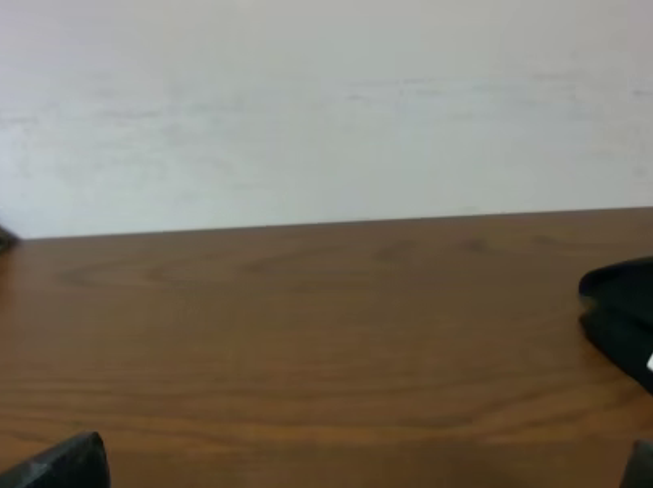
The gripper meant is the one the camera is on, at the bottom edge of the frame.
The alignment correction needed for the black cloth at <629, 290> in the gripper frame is 20 cm right and 9 cm down.
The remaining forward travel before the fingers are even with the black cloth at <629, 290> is 29 cm.
